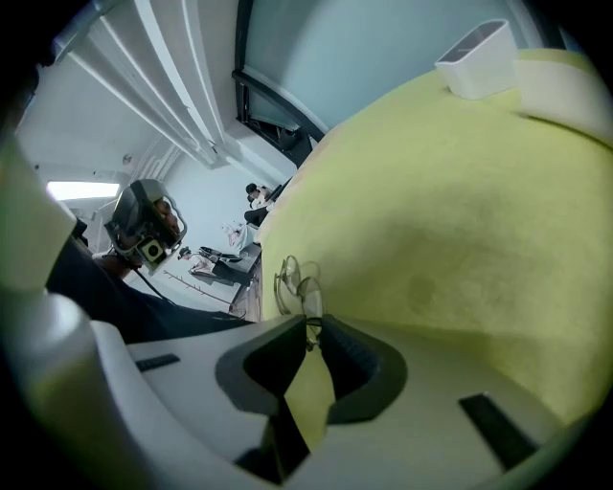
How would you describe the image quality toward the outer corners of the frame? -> Dark, with strong fisheye distortion.
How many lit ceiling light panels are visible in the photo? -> One lit ceiling light panel is visible.
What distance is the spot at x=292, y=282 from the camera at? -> 0.20 m
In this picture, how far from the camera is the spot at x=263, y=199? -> 2.21 m
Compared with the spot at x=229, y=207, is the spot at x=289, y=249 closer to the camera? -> Yes
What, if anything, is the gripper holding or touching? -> A pair of glasses.
